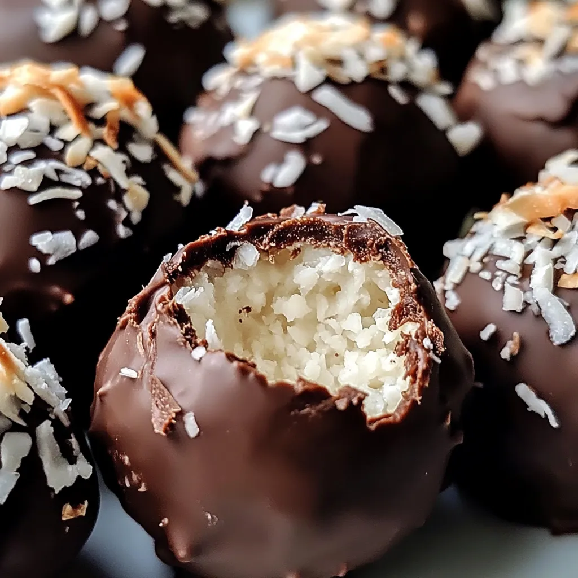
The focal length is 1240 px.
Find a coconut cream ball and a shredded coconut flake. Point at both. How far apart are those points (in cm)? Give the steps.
Coconut cream ball: at (333, 127), depth ≈ 13.4 cm
Shredded coconut flake: at (57, 461), depth ≈ 11.2 cm
Gap in the image plane ≈ 4.2 cm
Depth gap = 13.4 - 11.2 = 2.2 cm
Distance = sqrt(gap in the image plane^2 + depth gap^2) = sqrt(4.2^2 + 2.2^2) = 4.7 cm
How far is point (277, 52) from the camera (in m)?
0.142
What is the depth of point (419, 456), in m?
0.109
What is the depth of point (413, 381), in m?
0.107
